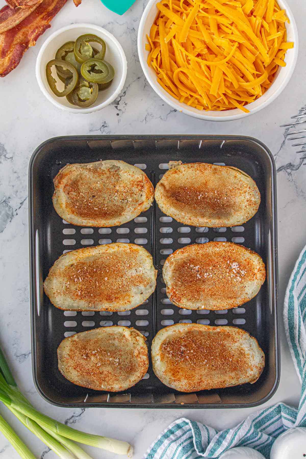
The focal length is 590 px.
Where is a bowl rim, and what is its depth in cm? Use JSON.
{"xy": [110, 97], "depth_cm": 57.5}
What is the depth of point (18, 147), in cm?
61.5
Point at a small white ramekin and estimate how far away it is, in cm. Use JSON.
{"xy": [109, 57], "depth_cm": 59.2}
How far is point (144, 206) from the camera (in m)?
0.580
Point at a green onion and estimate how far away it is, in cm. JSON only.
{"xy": [67, 429], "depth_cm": 59.6}
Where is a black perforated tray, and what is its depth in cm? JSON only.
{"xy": [159, 247], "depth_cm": 59.0}
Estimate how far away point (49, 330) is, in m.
0.592
